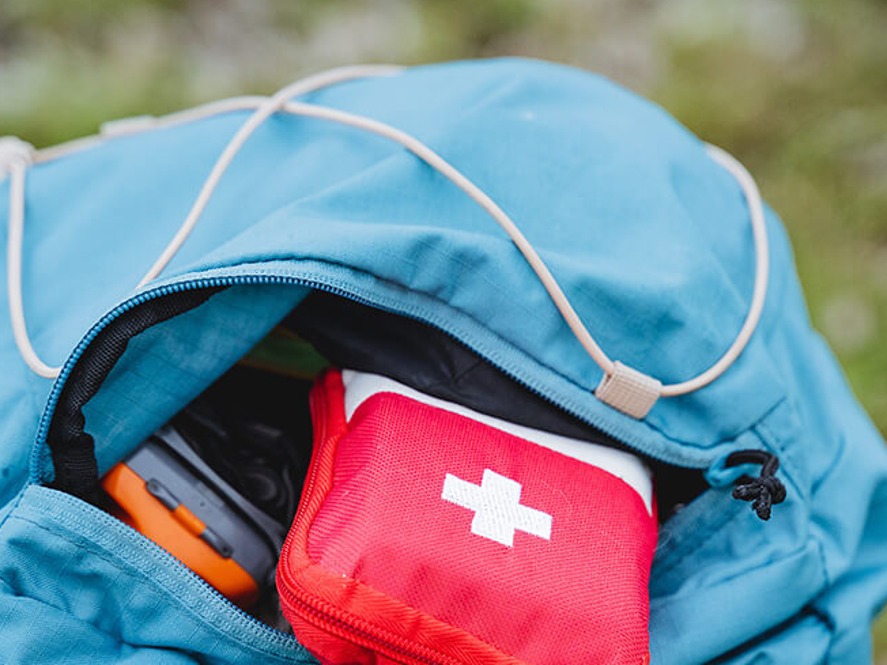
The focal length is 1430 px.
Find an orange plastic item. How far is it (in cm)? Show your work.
Location: (178, 535)
Opposite edges: (106, 475), (255, 600)
Apparent span = sqrt((255 - 106)^2 + (600 - 475)^2) = 194 px
Real span ≈ 6.8 cm
Depth = focal length * real span / apparent span = 1430 * 6.8 / 194 = 50.1 cm
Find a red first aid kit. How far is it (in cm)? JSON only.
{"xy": [472, 573], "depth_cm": 44.5}
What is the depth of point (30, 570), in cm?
47.3
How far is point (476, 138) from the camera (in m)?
0.529
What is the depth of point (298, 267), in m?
0.472
